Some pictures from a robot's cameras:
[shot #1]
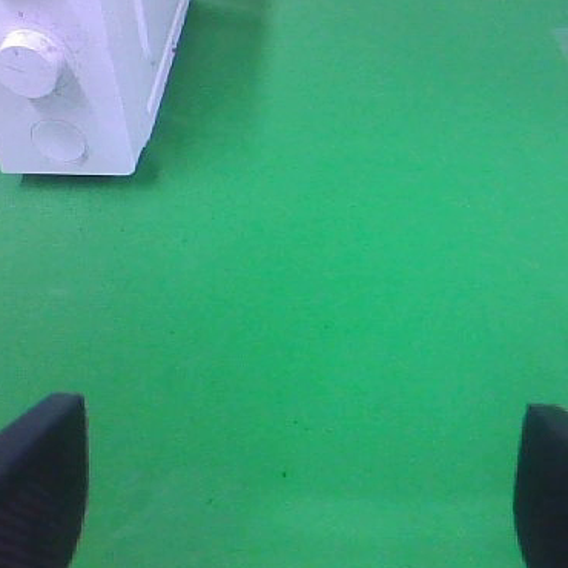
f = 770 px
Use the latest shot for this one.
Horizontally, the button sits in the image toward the left.
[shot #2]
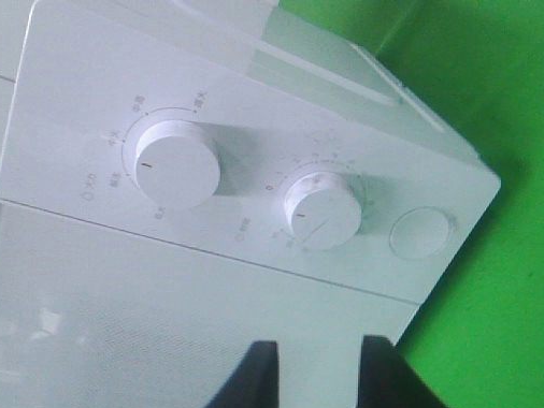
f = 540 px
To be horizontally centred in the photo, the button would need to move left.
